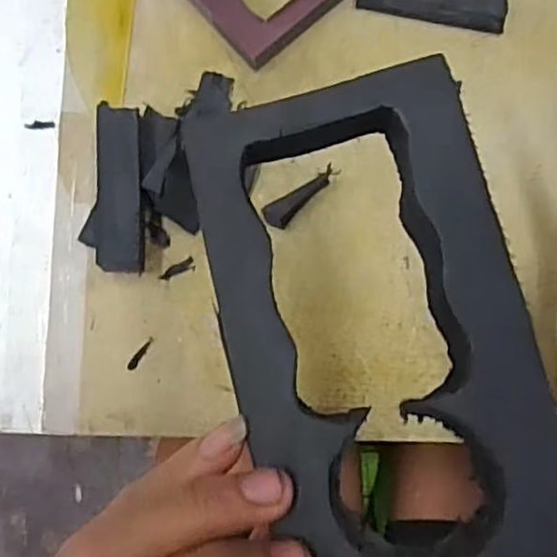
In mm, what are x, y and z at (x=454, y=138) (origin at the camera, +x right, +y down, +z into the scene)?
(50, -40, 188)

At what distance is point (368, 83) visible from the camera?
7.53 inches

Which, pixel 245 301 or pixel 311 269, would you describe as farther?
pixel 311 269

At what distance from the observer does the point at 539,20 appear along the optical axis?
0.36 metres

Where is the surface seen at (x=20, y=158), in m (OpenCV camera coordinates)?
(-0.146, -0.068, 0.366)

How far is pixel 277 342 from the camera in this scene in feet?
0.59

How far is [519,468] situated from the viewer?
16.9 centimetres

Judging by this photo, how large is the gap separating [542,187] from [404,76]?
0.619 ft

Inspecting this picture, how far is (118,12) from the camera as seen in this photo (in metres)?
0.37

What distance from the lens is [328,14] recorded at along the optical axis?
36.7 cm

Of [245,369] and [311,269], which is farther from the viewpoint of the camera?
[311,269]

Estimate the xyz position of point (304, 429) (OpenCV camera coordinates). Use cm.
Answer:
(0.7, 4.0, 17.5)

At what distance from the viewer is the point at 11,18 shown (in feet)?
1.24

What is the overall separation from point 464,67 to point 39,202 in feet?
0.81

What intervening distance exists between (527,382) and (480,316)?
0.02 meters

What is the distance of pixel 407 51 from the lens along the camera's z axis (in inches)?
14.28

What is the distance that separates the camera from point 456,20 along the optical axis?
35.8cm

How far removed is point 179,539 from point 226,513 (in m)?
0.01

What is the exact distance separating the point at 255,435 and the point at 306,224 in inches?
7.56

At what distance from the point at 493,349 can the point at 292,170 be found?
0.20 m
